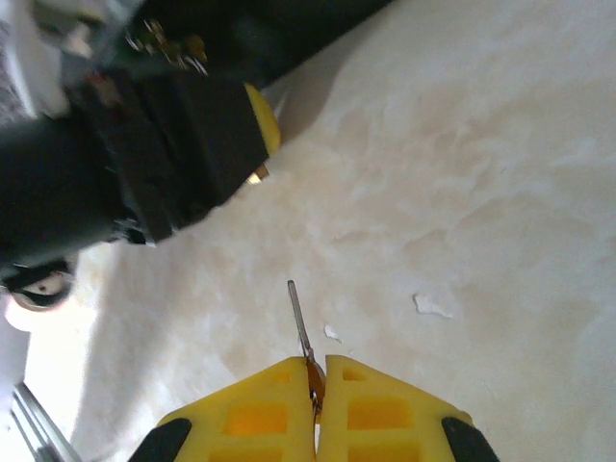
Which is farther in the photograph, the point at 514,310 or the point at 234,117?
the point at 234,117

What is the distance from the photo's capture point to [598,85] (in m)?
0.12

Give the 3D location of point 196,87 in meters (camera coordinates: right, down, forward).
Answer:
(-0.046, -0.062, 0.157)

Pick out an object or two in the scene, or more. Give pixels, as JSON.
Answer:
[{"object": "padlock", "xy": [256, 177]}, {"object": "key", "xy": [300, 317]}]

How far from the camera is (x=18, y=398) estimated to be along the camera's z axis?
2.033ft

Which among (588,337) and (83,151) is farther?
(83,151)

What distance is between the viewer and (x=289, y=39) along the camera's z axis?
20.3 centimetres

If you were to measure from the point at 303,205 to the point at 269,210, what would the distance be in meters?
0.03

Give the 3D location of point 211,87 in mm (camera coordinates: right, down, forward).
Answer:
(-42, -63, 162)

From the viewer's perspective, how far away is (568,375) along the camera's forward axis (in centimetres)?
11.7

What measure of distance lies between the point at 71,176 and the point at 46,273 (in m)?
0.04

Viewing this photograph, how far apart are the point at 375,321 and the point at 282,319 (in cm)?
6.1

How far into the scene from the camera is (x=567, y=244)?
12.1 cm

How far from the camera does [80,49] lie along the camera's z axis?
0.543 feet

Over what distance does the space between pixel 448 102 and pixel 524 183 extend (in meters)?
0.05

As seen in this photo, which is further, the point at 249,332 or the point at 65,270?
the point at 249,332

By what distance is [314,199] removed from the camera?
200mm

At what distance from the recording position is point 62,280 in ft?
0.52
